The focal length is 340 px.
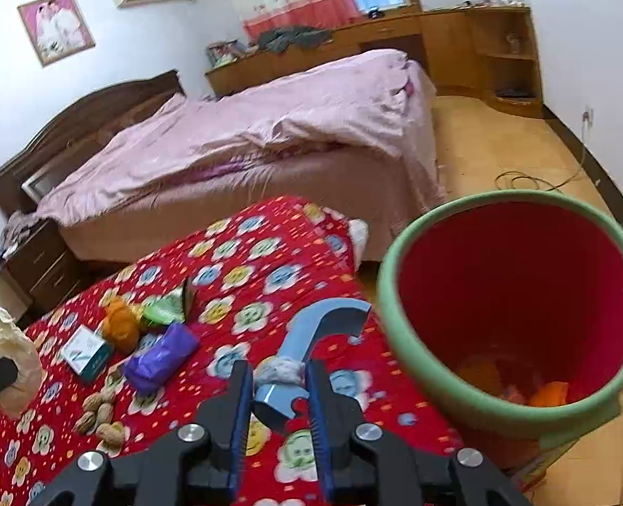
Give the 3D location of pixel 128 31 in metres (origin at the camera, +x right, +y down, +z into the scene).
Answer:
(-1.576, -2.096, 2.251)

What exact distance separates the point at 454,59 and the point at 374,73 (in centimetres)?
157.9

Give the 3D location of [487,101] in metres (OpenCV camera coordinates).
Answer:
(1.380, -1.192, 2.159)

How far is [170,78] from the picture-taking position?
2.692 m

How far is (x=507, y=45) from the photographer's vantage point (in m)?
1.809

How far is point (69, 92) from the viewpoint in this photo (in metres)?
1.836

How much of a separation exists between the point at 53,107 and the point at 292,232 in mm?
2483

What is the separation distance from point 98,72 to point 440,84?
286.6 centimetres

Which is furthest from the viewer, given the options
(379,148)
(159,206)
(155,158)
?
(155,158)

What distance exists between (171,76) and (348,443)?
3420 mm

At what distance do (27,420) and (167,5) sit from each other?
3.898 metres

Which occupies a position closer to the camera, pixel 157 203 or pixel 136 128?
pixel 157 203

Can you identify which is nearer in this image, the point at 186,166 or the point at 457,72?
the point at 186,166

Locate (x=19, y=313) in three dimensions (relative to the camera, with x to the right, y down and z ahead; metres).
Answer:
(-1.829, 0.337, 1.505)

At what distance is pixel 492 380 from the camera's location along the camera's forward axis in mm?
376

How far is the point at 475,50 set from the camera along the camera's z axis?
1997 mm

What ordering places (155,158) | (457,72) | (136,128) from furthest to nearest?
(457,72)
(136,128)
(155,158)

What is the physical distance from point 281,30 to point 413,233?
3.386 m

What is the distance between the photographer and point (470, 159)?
160.0cm

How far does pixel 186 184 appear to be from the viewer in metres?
1.106

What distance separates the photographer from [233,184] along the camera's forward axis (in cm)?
100.3

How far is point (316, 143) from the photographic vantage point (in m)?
0.884

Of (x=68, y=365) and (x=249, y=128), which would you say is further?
(x=249, y=128)
